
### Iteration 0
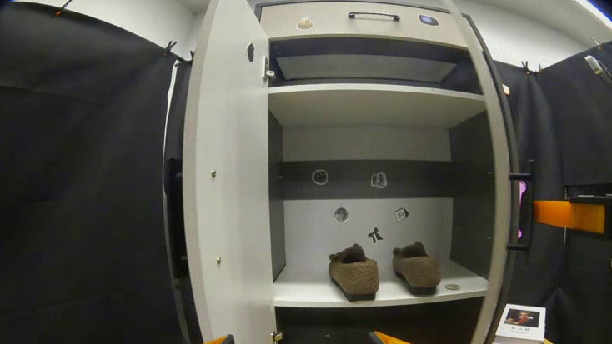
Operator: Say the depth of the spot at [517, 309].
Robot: Approx. 541 mm
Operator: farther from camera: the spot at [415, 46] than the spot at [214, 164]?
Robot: Yes
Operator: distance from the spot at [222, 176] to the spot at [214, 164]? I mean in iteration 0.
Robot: Approx. 23 mm

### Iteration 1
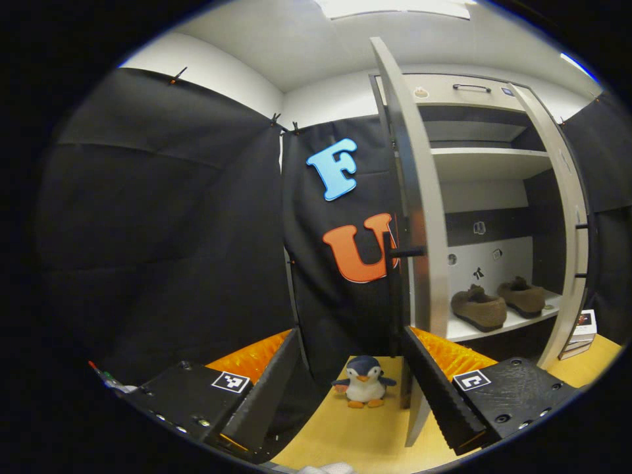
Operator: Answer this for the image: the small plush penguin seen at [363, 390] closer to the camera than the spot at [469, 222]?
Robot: Yes
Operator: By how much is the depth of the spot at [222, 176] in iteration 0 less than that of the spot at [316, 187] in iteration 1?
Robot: 753 mm
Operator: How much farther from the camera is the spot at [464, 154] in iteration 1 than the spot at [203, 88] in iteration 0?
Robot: 94 mm
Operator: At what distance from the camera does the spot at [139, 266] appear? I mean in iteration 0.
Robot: Approx. 788 mm
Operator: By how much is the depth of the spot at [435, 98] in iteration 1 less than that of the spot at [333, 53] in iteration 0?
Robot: 260 mm
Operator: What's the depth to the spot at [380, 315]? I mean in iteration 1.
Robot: Approx. 902 mm
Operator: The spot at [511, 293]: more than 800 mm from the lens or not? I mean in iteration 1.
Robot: No
